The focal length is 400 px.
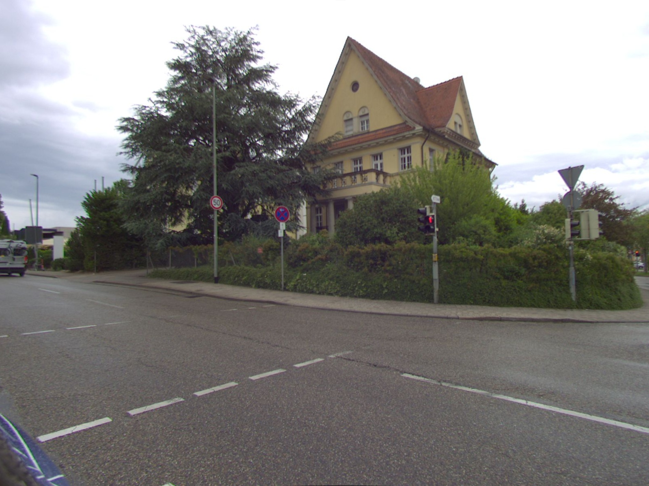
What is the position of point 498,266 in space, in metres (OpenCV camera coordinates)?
(5.32, 0.70, 12.13)

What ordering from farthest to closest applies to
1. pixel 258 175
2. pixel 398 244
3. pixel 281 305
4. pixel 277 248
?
pixel 258 175
pixel 277 248
pixel 398 244
pixel 281 305

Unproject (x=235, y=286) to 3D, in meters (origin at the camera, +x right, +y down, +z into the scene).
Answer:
(-3.63, 1.75, 16.66)

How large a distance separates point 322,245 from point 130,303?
6.89 metres

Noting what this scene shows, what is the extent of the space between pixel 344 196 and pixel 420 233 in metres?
13.6

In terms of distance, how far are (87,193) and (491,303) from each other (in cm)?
2837

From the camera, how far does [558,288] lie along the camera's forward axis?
12.0 metres

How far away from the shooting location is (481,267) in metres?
12.1

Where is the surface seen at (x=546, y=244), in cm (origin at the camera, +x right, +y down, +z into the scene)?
(706, 5, 1252)

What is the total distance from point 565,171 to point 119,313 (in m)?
13.5

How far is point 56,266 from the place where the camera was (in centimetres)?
3484

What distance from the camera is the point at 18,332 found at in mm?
7684

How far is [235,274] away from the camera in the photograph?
16.8 meters

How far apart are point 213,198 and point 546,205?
19.8m

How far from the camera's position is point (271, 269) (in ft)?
51.1

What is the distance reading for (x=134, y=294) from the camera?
15.3 meters

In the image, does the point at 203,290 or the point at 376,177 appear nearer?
the point at 203,290

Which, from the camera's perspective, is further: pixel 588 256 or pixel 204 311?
pixel 588 256

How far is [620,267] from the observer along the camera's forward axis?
44.2ft

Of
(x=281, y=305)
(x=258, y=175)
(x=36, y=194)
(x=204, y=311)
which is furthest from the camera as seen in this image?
(x=36, y=194)

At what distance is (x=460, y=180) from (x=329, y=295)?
282 inches

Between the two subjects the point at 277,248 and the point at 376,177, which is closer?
the point at 277,248

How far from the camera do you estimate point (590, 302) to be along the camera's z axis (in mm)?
12194
